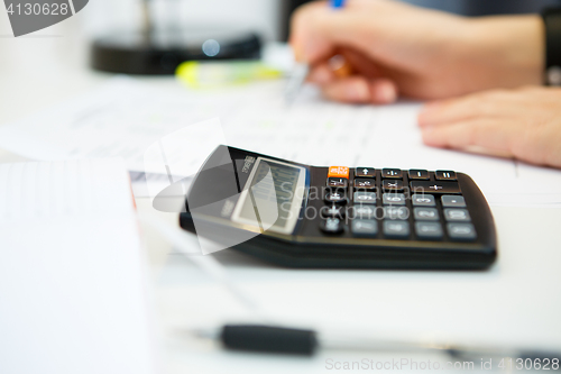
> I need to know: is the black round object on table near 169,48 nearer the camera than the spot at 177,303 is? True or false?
False.
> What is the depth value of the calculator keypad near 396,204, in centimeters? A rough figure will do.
27 cm.
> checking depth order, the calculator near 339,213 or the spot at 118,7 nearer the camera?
The calculator near 339,213.
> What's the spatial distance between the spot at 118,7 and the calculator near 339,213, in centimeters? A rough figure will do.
51 cm.
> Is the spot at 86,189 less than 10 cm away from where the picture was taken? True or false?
False.
